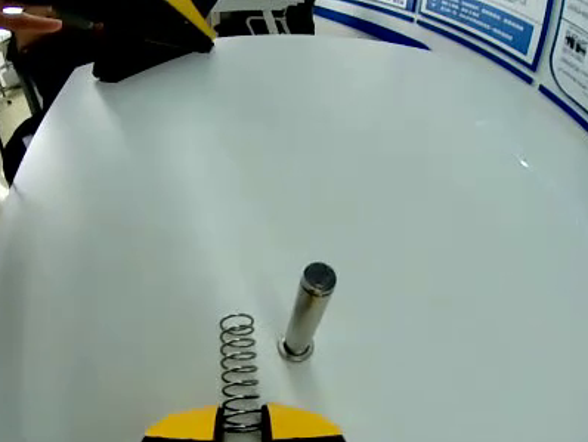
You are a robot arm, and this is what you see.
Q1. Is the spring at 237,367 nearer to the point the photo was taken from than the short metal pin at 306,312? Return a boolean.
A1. False

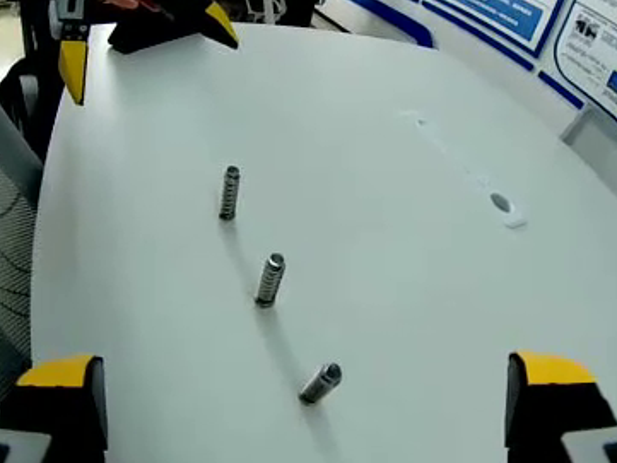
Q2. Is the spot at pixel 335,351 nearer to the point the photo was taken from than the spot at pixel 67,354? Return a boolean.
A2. False

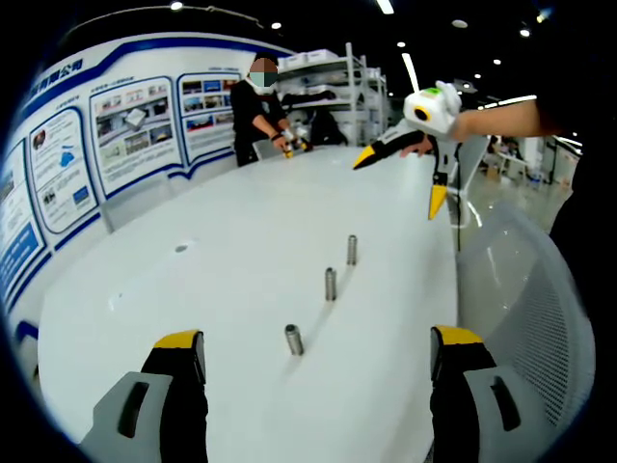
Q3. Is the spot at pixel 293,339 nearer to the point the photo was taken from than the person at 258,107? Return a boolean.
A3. True

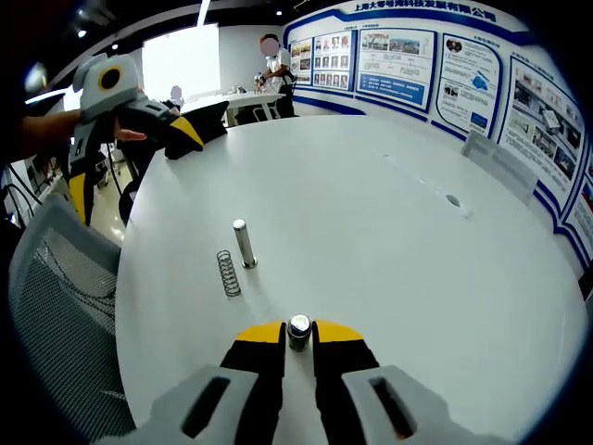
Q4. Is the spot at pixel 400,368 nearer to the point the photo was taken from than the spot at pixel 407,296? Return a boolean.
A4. True

